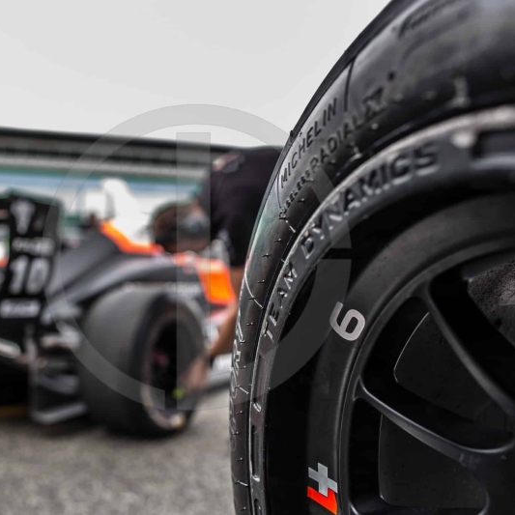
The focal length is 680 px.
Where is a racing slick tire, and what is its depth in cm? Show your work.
Pixel: (142, 360)
Opposite edges: (142, 285), (144, 436)
Apparent span = sqrt((144 - 142)^2 + (436 - 285)^2) = 151 px
True span ≈ 59.6 cm
Distance from the camera = focal length * true span / apparent span = 680 * 59.6 / 151 = 268.4 cm
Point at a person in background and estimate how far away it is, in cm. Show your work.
Pixel: (235, 216)
Opposite edges: (219, 354), (243, 149)
Apparent span = sqrt((243 - 219)^2 + (354 - 149)^2) = 206 px
True span ≈ 72.7 cm
Distance from the camera = focal length * true span / apparent span = 680 * 72.7 / 206 = 240.0 cm
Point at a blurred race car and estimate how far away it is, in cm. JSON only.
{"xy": [41, 313], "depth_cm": 280.2}
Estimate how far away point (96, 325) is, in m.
2.72
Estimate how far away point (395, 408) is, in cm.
114.2
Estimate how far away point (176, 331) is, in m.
2.87
